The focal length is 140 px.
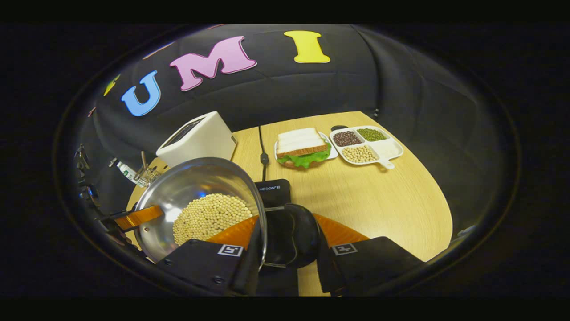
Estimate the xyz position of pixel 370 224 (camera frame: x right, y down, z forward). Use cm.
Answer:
(12.1, 8.7, 14.6)

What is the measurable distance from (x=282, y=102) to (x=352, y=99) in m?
0.335

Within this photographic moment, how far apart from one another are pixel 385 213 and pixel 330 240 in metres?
0.136

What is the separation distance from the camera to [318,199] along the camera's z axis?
0.201 meters

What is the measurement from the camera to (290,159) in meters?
0.255

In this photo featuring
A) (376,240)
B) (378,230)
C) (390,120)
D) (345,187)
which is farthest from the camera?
(390,120)

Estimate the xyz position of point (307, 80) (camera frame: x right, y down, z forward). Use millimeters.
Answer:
(88, -408, 408)

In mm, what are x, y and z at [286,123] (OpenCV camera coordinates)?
(2, -173, 411)

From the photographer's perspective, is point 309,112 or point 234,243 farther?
point 309,112

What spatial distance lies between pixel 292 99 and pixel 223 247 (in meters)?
0.578

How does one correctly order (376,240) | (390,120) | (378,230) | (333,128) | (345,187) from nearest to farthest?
(376,240) < (378,230) < (345,187) < (333,128) < (390,120)

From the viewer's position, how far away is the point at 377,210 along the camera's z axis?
6.18 inches

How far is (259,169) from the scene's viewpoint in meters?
0.288

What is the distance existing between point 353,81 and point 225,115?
0.608m

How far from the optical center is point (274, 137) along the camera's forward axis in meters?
0.362

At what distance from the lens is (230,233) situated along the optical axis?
9.4 centimetres

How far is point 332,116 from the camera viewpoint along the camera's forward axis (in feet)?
1.301

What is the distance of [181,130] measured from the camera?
260 mm

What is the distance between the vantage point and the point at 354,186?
0.197m

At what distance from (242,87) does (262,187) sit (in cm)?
46.9

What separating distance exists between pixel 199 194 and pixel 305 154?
21.7cm

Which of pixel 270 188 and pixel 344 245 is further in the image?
pixel 270 188

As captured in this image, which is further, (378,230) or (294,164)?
(294,164)
